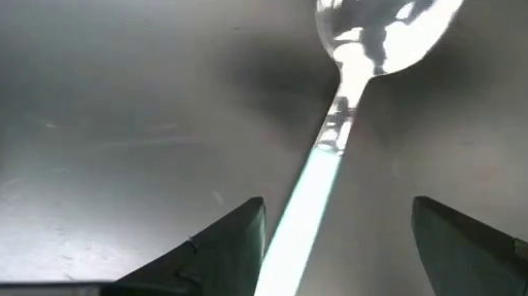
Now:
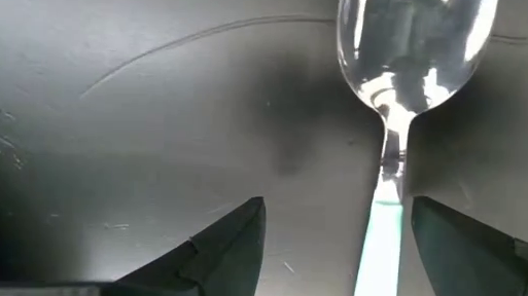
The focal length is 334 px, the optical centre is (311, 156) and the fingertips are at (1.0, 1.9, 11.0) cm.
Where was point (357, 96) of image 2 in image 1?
[325, 47]
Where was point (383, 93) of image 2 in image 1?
[348, 44]
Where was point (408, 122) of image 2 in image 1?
[365, 81]
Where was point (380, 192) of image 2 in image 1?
[322, 140]
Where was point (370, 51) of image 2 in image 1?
[346, 9]
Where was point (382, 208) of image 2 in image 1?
[320, 156]
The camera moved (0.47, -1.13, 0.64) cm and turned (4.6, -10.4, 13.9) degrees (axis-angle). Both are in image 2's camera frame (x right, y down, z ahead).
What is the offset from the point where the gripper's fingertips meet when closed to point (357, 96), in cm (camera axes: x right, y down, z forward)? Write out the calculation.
In image 1: (325, 47)
Lens distortion: small
Corrected for the turn = (325, 47) rotated by (-4.6, 10.4, -13.9) degrees = (362, 67)
Parallax in y = 67 - 96 = -29 px
Pixels from centre = 67 - 156 = -89 px
Depth = (focal length · move down - pixels from centre · move ahead) / parallax = (334 · (-1.13) - (-89) · 0.64) / (-29) = (-377.42 - (-56.96)) / (-29) = -320.46 / (-29) = 11.1 cm
Right of the camera = (x - centre x) · depth / focal length = (357 - 311) · 11.1 / 334 = 1.5 cm
Down from the camera = (y - centre y) · depth / focal length = (96 - 156) · 11.1 / 334 = -2.0 cm
From the fingertips = (right, down, depth) - fingertips = (1.5, -2.0, 11.1) - (1.0, 1.9, 11.0) = (0.5, -3.9, 0.1) cm
Would the fingertips close on that exact spot? no
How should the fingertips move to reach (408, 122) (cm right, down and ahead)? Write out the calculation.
In image 1: (365, 81)
Lens distortion: small
Corrected for the turn = (365, 81) rotated by (-4.6, 10.4, -13.9) degrees = (410, 88)
Parallax in y = 88 - 122 = -34 px
Pixels from centre = 88 - 156 = -68 px
Depth = (focal length · move down - pixels from centre · move ahead) / parallax = (334 · (-1.13) - (-68) · 0.64) / (-34) = (-377.42 - (-43.52)) / (-34) = -333.9 / (-34) = 9.8 cm
Right of the camera = (x - centre x) · depth / focal length = (408 - 311) · 9.8 / 334 = 2.8 cm
Down from the camera = (y - centre y) · depth / focal length = (122 - 156) · 9.8 / 334 = -1.0 cm
From the fingertips = (right, down, depth) - fingertips = (2.8, -1.0, 9.8) - (1.0, 1.9, 11.0) = (1.8, -2.9, -1.2) cm
Would the fingertips close on that exact spot? no
